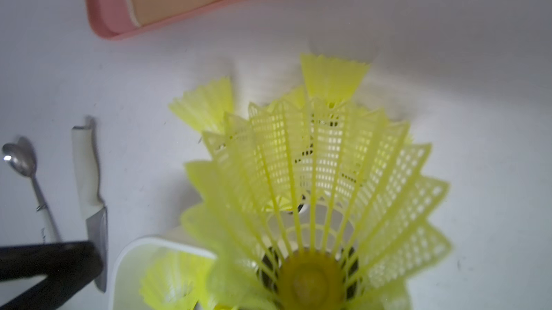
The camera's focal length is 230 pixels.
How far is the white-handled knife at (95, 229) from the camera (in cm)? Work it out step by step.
Actual span ~ 19.7 cm
Edges: (80, 126), (105, 290)
Apparent span = sqrt((105 - 80)**2 + (290 - 126)**2) = 166 px
Depth = focal length * actual span / apparent span = 230 * 19.7 / 166 = 27.3 cm
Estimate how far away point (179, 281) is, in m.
0.241
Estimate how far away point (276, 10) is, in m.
0.255
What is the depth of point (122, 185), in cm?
29.4
